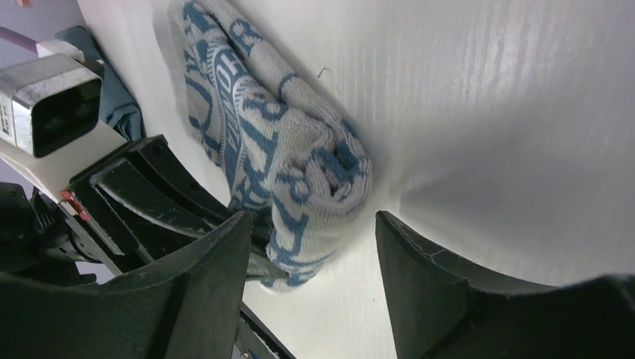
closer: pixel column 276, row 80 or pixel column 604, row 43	Pixel column 604, row 43.
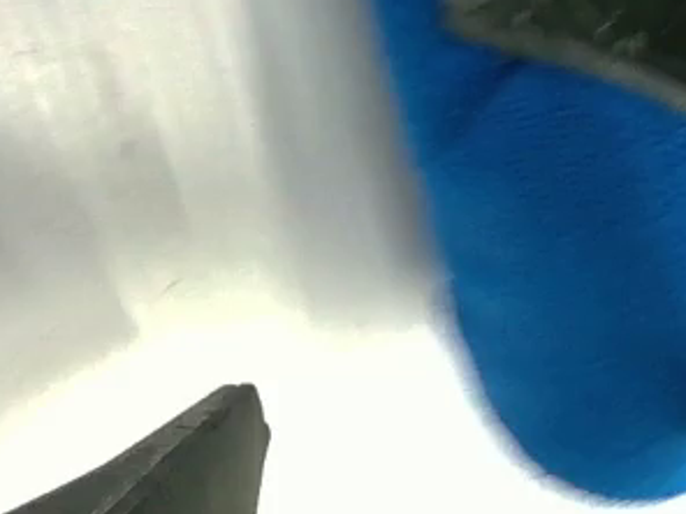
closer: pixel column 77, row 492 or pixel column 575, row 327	Pixel column 77, row 492.
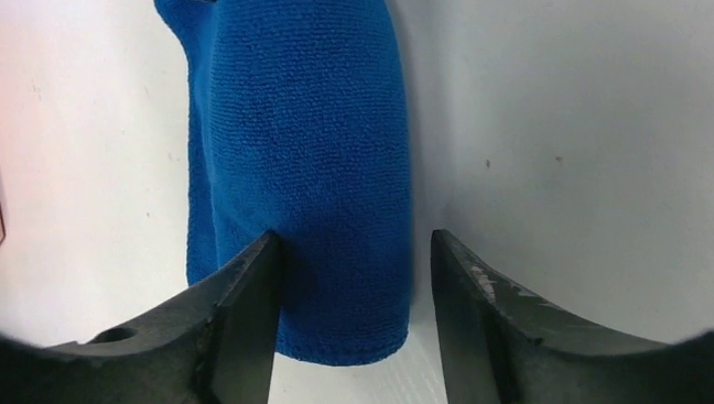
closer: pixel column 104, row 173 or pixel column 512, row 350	Pixel column 512, row 350.
